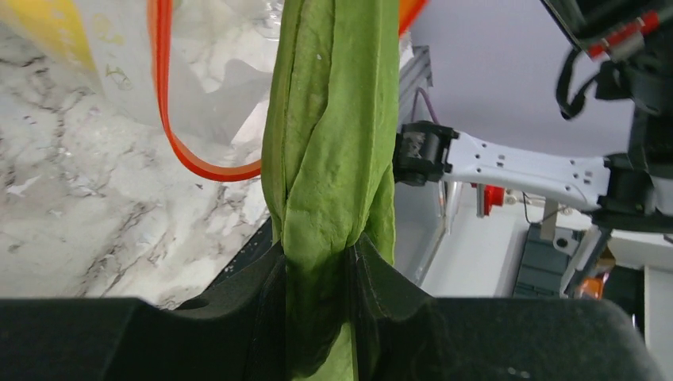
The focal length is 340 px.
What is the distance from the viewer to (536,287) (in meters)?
2.330

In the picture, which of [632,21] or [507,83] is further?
[507,83]

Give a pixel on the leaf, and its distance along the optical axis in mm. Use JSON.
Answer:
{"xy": [333, 159], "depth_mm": 112}

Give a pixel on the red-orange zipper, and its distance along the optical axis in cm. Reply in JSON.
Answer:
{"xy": [162, 71], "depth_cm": 27.7}

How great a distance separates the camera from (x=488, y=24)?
621 millimetres

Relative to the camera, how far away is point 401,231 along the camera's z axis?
2.579 ft

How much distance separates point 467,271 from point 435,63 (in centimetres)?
205.1

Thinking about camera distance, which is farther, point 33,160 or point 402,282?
point 33,160

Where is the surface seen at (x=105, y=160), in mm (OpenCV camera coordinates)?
(-176, -26, 256)

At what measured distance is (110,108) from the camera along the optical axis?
0.831 feet

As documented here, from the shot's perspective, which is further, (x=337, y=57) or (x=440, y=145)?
(x=440, y=145)

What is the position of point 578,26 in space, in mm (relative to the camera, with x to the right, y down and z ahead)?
(83, -59, 119)

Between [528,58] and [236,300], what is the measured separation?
71.4 cm

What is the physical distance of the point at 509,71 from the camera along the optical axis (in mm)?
658

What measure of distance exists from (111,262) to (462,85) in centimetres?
70.2

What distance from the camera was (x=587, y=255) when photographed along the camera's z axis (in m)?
0.597

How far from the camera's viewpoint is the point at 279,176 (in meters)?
0.118

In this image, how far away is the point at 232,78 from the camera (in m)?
0.338

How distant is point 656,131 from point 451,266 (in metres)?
2.443
